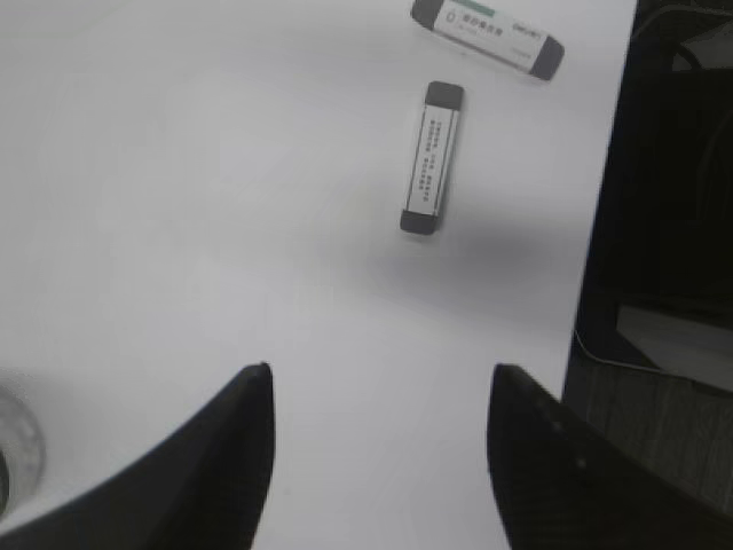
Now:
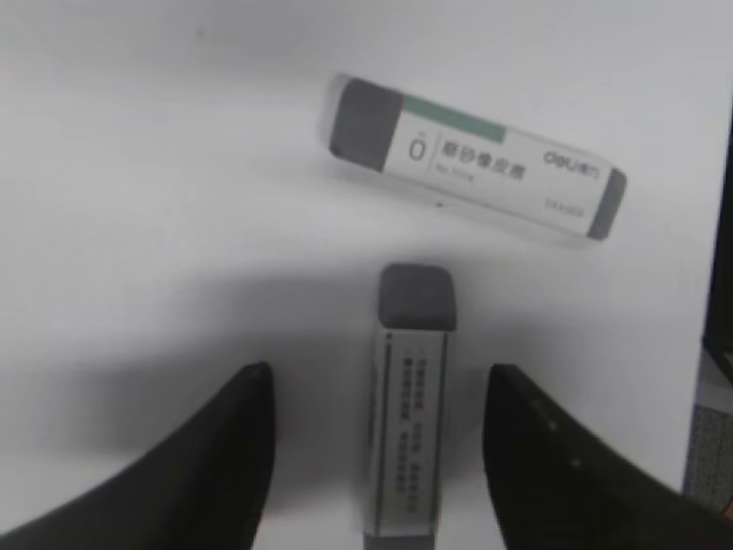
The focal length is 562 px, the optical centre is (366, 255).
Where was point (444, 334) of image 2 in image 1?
[452, 111]
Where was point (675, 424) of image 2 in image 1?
[582, 196]
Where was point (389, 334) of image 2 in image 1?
[426, 107]
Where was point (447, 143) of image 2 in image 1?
[465, 15]
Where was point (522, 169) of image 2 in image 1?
[501, 31]
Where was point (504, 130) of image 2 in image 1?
[493, 11]
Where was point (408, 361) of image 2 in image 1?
[432, 122]
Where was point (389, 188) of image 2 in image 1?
[439, 41]
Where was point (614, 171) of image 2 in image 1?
[549, 37]
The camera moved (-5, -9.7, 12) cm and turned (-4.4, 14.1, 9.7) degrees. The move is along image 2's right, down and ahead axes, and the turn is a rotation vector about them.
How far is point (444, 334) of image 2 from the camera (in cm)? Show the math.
Match in image 1: (452, 111)
Lens distortion: small
Corrected for the turn = (452, 111) rotated by (4.4, -14.1, -9.7) degrees = (284, 63)
Parallax in y = 63 - 334 = -271 px
Pixels from centre = 63 - 255 = -192 px
Depth = (focal length × move down - pixels from centre × move ahead) / parallax = (562 × (-9.7) - (-192) × 12) / (-271) = (-5451.4 - (-2304)) / (-271) = -3147.4 / (-271) = 11.6 cm
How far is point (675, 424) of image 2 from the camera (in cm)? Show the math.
Match in image 1: (582, 196)
Lens distortion: small
Corrected for the turn = (582, 196) rotated by (4.4, -14.1, -9.7) degrees = (421, 134)
Parallax in y = 134 - 424 = -290 px
Pixels from centre = 134 - 255 = -121 px
Depth = (focal length × move down - pixels from centre × move ahead) / parallax = (562 × (-9.7) - (-121) × 12) / (-290) = (-5451.4 - (-1452)) / (-290) = -3999.4 / (-290) = 13.8 cm
